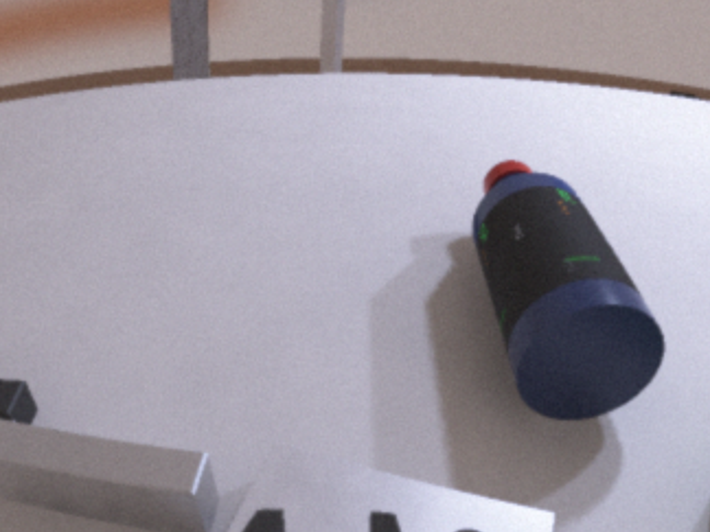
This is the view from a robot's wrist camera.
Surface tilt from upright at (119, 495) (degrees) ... 0
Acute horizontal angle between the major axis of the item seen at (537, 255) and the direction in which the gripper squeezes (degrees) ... 87
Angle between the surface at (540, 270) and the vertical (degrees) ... 50
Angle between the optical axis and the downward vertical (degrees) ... 57
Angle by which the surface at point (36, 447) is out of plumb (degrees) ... 90
